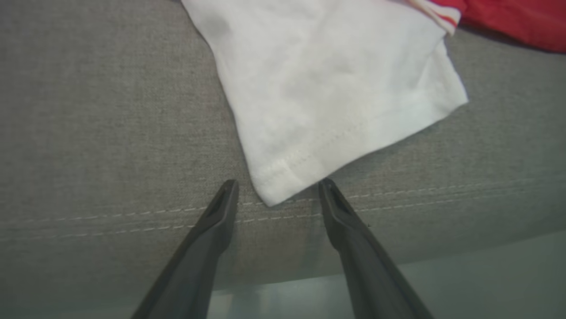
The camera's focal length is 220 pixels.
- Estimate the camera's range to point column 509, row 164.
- Approx. 12.1 cm
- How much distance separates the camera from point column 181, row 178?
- Approx. 9.2 cm
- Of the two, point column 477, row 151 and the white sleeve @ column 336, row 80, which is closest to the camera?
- The white sleeve @ column 336, row 80
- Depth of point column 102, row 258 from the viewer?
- Approx. 9.1 cm
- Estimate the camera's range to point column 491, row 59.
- Approx. 13.1 cm
